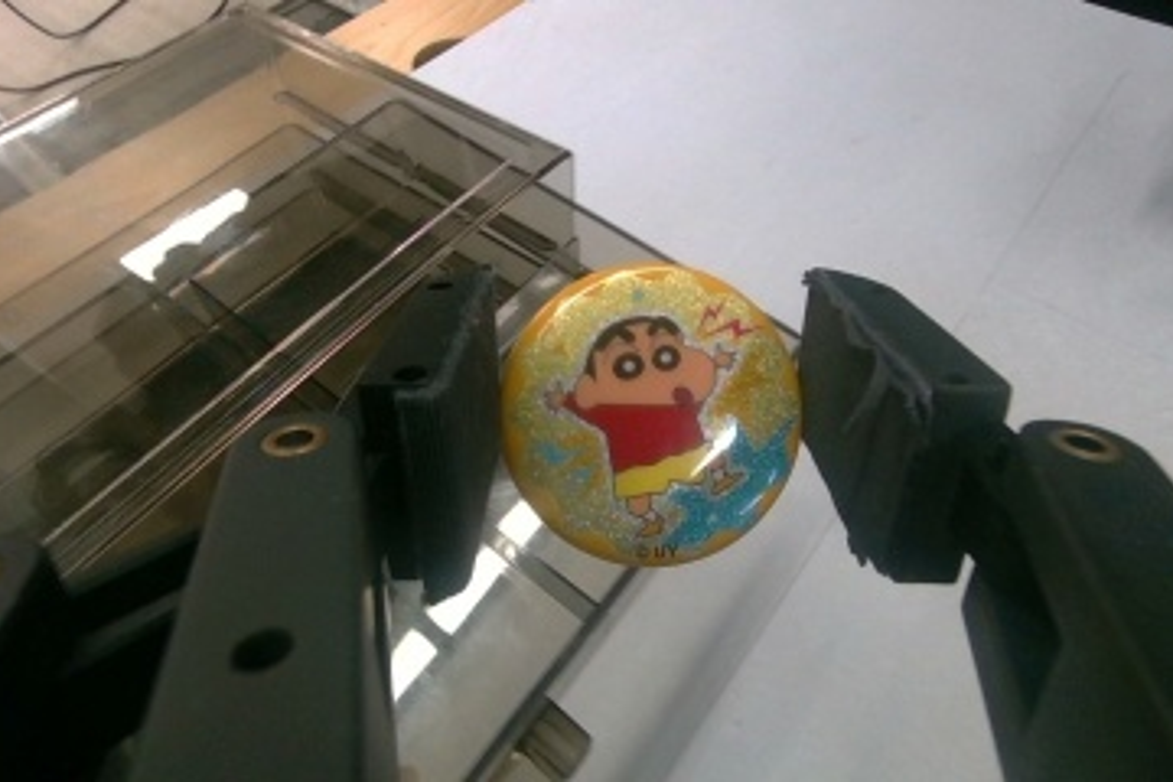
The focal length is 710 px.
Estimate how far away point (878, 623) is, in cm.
21.5
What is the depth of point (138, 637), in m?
0.065
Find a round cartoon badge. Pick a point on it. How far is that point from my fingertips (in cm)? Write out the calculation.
Where the fingertips would meet: pixel (634, 360), depth ~ 10.8 cm
Round cartoon badge: pixel (646, 382), depth ~ 9.3 cm
Ahead = object depth - fingertip depth = 9.3 - 10.8 = -1.5 cm
Right of the fingertips ~ 0.1 cm
Down from the fingertips ~ 0.4 cm
Total distance = sqrt(ahead**2 + right**2 + down**2) = sqrt((-1.5)**2 + 0.1**2 + 0.4**2) = 1.6 cm
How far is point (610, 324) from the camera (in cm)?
9.4
